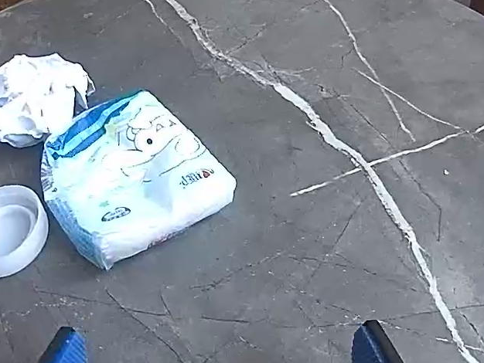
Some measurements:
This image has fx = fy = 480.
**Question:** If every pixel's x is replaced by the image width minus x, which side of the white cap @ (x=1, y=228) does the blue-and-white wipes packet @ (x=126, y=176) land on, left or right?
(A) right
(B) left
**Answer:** B

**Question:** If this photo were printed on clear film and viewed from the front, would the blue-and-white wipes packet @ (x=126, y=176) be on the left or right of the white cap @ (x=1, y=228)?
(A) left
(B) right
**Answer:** B

